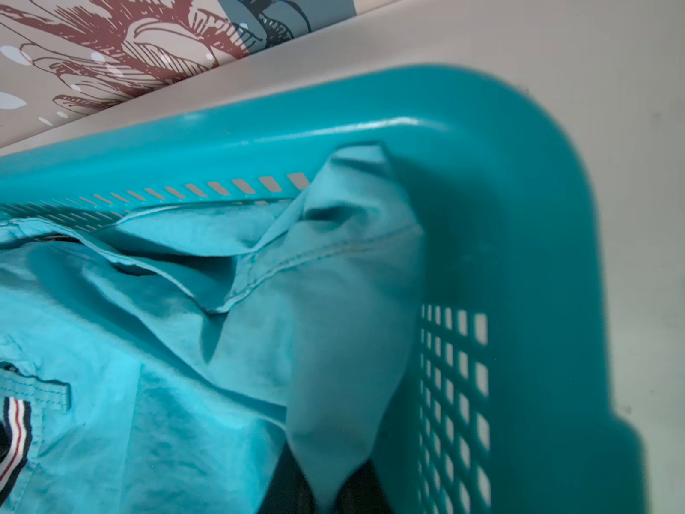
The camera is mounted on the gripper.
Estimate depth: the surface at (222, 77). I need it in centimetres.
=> 21.9 cm.
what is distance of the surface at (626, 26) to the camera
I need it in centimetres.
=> 15.4 cm.
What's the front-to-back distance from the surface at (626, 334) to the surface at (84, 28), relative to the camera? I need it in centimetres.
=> 5.6 cm.
